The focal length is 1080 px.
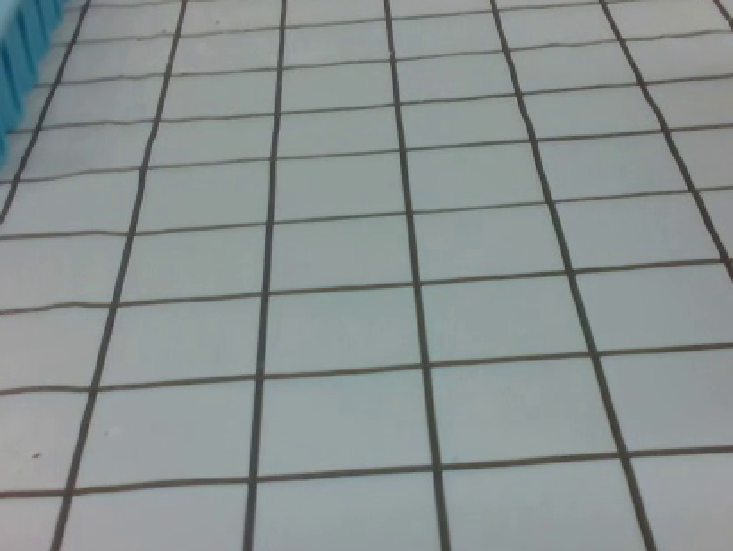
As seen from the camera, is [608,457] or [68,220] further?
[68,220]

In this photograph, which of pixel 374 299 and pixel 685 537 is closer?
pixel 685 537

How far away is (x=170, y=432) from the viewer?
0.307 meters

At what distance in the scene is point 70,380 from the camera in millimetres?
326

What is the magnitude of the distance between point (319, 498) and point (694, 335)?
0.128 metres

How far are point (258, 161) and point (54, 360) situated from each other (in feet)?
0.409

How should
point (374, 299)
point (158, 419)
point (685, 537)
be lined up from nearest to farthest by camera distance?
point (685, 537), point (158, 419), point (374, 299)

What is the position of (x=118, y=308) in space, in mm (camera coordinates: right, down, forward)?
(-81, 11, 353)

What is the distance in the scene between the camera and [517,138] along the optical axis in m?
0.425

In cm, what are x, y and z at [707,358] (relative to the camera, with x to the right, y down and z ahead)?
(10.1, 2.5, 32.1)

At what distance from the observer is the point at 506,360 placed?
1.064ft

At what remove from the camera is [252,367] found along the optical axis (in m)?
0.327

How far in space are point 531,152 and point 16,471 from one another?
0.223 m

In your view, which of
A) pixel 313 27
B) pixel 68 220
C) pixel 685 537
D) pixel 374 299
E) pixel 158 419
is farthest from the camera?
pixel 313 27

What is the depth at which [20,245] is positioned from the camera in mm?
383

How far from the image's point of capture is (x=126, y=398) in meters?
0.319

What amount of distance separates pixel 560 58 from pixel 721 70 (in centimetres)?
6.6

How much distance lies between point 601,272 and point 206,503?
153mm

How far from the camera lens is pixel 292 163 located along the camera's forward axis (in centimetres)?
41.9

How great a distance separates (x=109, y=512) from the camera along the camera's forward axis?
284 millimetres

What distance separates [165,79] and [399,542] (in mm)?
276

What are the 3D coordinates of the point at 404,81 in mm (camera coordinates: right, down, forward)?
(16, -82, 467)

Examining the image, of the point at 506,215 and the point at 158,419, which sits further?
the point at 506,215
